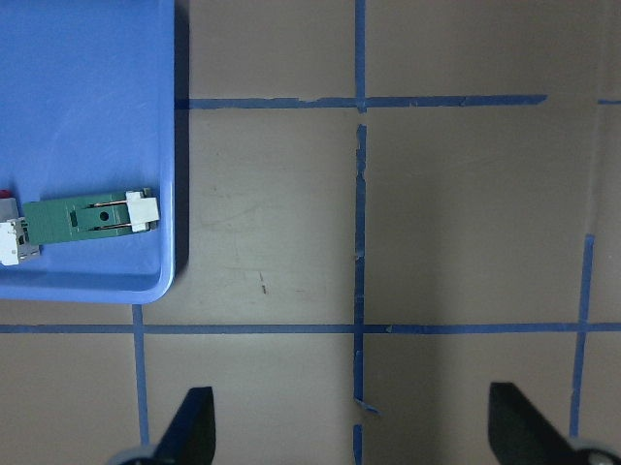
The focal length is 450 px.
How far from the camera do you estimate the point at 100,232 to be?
44.2 cm

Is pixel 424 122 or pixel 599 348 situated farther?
pixel 599 348

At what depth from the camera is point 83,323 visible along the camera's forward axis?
49.1 cm

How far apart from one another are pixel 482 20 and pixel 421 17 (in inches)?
2.36

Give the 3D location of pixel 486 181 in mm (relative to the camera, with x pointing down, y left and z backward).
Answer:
(-52, -177, -462)

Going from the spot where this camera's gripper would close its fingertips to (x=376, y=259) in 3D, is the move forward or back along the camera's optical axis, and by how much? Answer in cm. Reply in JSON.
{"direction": "forward", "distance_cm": 31.6}

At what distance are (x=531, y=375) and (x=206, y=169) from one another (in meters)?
0.417

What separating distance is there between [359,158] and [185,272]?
0.220 metres

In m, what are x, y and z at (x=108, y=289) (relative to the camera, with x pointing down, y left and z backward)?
(0.059, 0.213, -0.463)

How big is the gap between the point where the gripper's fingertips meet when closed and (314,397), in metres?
0.363

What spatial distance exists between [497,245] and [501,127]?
12.2 cm

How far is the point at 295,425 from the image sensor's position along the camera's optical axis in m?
0.505

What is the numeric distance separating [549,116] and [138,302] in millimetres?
460

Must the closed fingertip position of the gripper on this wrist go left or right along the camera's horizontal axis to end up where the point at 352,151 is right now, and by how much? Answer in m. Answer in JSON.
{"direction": "right", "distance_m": 0.027}

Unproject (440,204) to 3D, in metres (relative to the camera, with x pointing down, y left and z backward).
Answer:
(-0.028, -0.130, -0.467)

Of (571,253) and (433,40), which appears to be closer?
(433,40)

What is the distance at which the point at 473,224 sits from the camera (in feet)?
1.539

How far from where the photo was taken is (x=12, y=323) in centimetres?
49.2

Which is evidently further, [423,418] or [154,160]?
[423,418]

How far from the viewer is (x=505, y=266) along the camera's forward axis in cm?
47.5

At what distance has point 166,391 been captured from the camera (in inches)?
19.74

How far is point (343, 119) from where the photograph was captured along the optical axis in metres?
0.455

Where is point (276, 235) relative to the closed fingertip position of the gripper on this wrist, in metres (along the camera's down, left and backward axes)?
(-0.054, 0.053, -0.313)

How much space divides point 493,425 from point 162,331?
417 millimetres

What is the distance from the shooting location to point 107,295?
462 millimetres
